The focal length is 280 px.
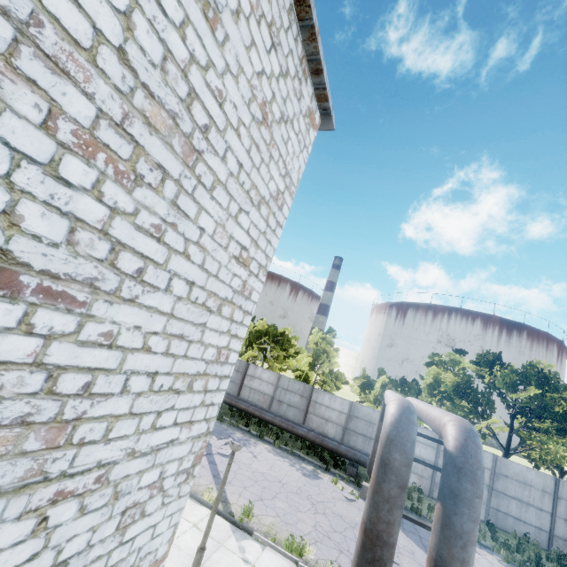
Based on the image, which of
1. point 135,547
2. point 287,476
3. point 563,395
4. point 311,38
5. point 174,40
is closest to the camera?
point 174,40

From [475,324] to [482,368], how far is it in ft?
209

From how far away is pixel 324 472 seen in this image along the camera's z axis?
15.8 m

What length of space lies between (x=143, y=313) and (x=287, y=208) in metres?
3.95

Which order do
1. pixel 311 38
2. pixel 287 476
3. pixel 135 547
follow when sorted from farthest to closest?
pixel 287 476, pixel 311 38, pixel 135 547

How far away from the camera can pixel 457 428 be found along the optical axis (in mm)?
4980

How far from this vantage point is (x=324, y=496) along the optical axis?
12.9 metres

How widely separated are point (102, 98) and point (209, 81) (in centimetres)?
153

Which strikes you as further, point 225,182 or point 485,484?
point 485,484

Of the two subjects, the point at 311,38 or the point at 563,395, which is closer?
the point at 311,38

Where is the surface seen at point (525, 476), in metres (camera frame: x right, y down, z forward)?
(13.92, 11.07, 16.28)

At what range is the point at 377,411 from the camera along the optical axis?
19.8 meters

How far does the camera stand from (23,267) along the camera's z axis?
7.26 ft

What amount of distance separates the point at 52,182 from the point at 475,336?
8729cm

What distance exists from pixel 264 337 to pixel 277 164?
76.0ft

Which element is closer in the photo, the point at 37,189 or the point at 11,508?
the point at 37,189

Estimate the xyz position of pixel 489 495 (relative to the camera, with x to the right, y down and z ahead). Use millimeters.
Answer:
(12034, 12396, 16562)

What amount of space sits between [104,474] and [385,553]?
430cm

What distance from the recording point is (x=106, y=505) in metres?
3.45

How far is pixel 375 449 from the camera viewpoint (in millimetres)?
14914

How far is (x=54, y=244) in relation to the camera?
7.78ft

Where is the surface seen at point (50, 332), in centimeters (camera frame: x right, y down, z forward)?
(-204, 43, 249)

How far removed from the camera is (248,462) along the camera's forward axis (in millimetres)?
13820
